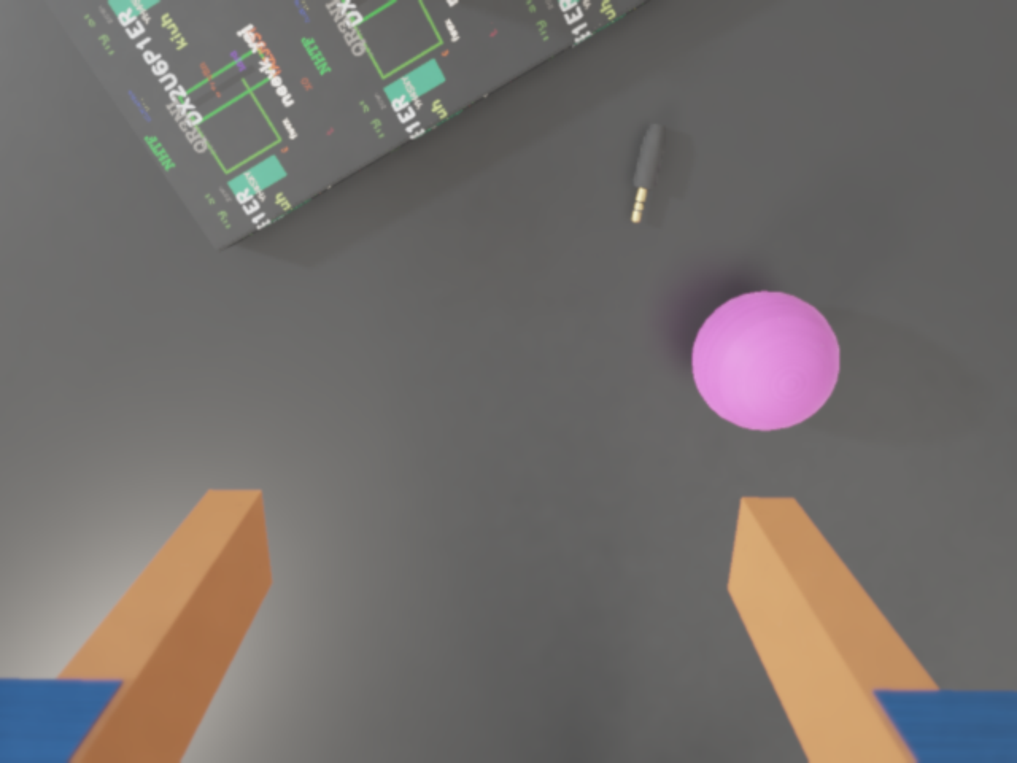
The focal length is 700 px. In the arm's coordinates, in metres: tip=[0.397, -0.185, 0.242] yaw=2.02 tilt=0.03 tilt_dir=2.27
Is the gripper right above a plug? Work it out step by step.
Plug: at (649, 166)
Spot straight below the gripper: (494, 296)
Gap right in the image ~ 0.061 m
Gap up in the image ~ 0.056 m
Image right, in the arm's axes = (cos(yaw), sin(yaw)) = (cos(2.02), sin(2.02)) = (-0.434, 0.901)
Image up, in the arm's axes = (-sin(yaw), cos(yaw)) = (-0.901, -0.434)
Move = gap right * image right + gap up * image up = 0.061 * (-0.434, 0.901) + 0.056 * (-0.901, -0.434) = (-0.077, 0.031) m
Goal = tip + move = (0.397, -0.185) + (-0.077, 0.031) = (0.320, -0.154) m
Distance to move = sqrt((-0.077)**2 + 0.031**2) = 0.083 m
Lined up (within 0.02 m)? 0.083 >= 0.02, so no
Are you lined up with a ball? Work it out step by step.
Ball: at (766, 360)
Spot straight below the gripper: (494, 296)
Gap right in the image ~ 0.102 m
Gap up in the image ~ -0.010 m
Image right, in the arm's axes = (cos(yaw), sin(yaw)) = (cos(2.02), sin(2.02)) = (-0.434, 0.901)
Image up, in the arm's axes = (-sin(yaw), cos(yaw)) = (-0.901, -0.434)
Move = gap right * image right + gap up * image up = 0.102 * (-0.434, 0.901) + (-0.010) * (-0.901, -0.434) = (-0.035, 0.096) m
Goal = tip + move = (0.397, -0.185) + (-0.035, 0.096) = (0.362, -0.089) m
Distance to move = sqrt((-0.035)**2 + 0.096**2) = 0.102 m
Lined up (within 0.02 m)? 0.102 >= 0.02, so no
